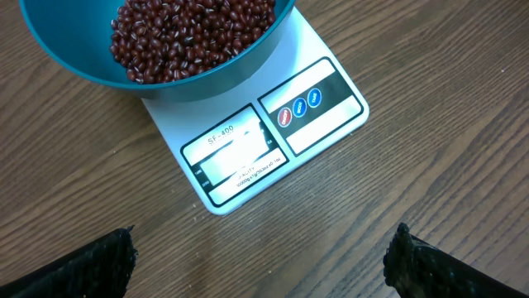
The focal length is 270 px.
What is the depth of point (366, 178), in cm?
21.8
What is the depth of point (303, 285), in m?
0.204
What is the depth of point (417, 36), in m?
0.240
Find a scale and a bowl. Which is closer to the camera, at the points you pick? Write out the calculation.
Scale: at (243, 136), depth: about 21.2 cm
Bowl: at (69, 23), depth: about 17.4 cm
Comparison: 17.4 < 21.2
Closer to the camera: bowl
